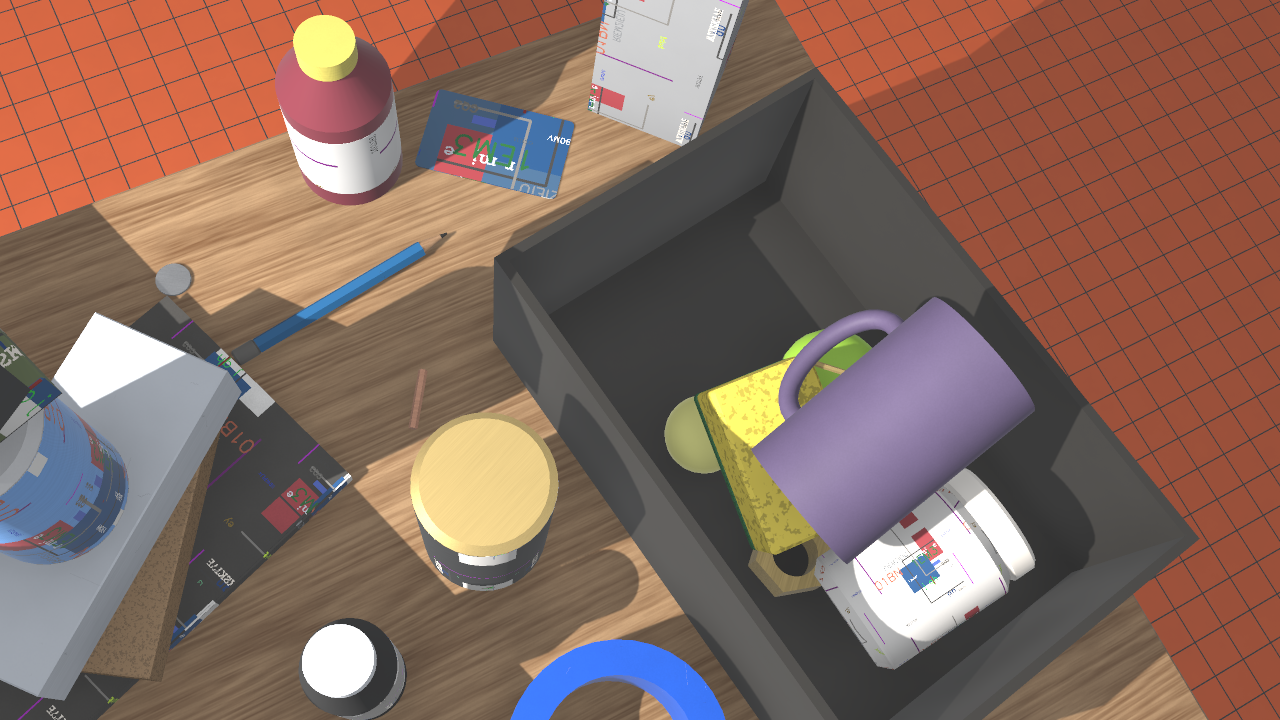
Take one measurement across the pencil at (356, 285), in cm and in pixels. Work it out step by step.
True size ~ 13.7 cm
Endpoints: (235, 358), (446, 232)
Size in the image = sqrt((446 - 235)**2 + (358 - 232)**2) = 246 px
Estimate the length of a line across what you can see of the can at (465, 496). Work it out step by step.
True size ~ 6.5 cm
Endpoints: (410, 481), (551, 519)
Size in the image = sqrt((551 - 410)**2 + (519 - 481)**2) = 146 px
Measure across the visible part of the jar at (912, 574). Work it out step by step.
True size ~ 9.5 cm
Endpoints: (845, 620), (1006, 511)
Size in the image = sqrt((1006 - 845)**2 + (620 - 511)**2) = 194 px
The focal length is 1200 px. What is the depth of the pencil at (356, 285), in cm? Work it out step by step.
Depth = focal length * true size / size in the image = 1200 * 13.7 / 246 = 66.8 cm
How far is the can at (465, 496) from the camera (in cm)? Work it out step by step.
Depth = focal length * true size / size in the image = 1200 * 6.5 / 146 = 53.4 cm
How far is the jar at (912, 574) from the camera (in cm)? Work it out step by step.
Depth = focal length * true size / size in the image = 1200 * 9.5 / 194 = 58.8 cm
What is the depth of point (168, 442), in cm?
57.2
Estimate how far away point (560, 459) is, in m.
0.665
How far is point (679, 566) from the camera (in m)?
0.595
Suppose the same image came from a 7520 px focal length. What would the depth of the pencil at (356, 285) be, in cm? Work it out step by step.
Depth = focal length * true size / size in the image = 7520 * 13.7 / 246 = 418.8 cm
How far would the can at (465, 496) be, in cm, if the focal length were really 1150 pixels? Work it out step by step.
Depth = focal length * true size / size in the image = 1150 * 6.5 / 146 = 51.2 cm
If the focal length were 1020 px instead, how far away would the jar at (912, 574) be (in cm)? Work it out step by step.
Depth = focal length * true size / size in the image = 1020 * 9.5 / 194 = 49.9 cm
